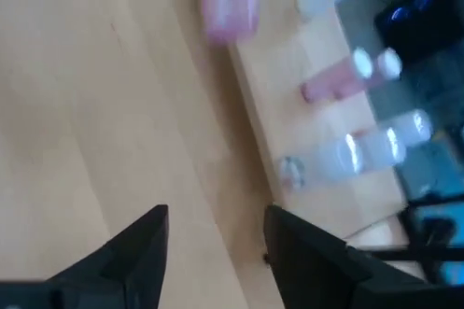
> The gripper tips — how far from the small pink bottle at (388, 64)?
Approx. 28.5 cm
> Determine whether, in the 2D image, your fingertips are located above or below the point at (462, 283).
Above
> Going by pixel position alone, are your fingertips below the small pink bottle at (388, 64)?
Yes
